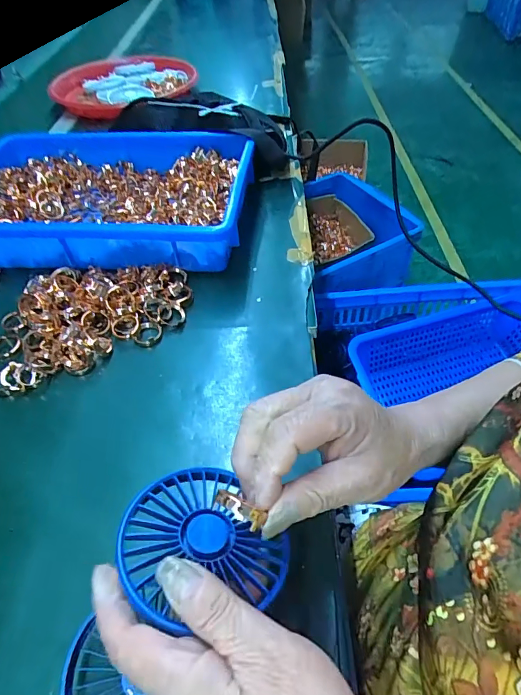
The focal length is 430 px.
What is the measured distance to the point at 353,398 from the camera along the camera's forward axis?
221 millimetres

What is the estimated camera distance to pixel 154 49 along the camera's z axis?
1098 millimetres

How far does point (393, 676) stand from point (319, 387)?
0.622ft

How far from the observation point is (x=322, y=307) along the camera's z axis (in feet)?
3.048

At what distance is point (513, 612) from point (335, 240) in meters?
1.210

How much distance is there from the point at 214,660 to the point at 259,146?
53.4cm

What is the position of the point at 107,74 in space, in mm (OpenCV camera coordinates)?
(-277, -493, 769)

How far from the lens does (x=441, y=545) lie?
22.1 centimetres

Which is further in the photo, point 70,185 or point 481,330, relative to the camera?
point 481,330

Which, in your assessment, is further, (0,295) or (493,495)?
(0,295)

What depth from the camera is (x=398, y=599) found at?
295 millimetres

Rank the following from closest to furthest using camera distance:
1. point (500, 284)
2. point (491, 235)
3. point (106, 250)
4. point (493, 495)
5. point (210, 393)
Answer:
1. point (493, 495)
2. point (210, 393)
3. point (106, 250)
4. point (500, 284)
5. point (491, 235)

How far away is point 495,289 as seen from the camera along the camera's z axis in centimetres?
91.1

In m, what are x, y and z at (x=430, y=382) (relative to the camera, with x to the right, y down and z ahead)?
(0.347, 0.071, 0.868)

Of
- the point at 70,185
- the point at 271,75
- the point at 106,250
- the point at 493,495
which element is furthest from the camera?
the point at 271,75

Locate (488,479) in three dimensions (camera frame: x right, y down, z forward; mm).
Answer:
(116, 67, 216)

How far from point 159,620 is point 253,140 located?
506 mm

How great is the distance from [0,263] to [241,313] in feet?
0.934

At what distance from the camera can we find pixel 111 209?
1.715 ft

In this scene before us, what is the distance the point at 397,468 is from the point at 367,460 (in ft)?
0.071

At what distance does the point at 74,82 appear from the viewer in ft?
2.475

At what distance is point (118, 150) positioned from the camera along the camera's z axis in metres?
0.570

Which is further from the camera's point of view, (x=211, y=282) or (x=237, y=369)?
(x=211, y=282)
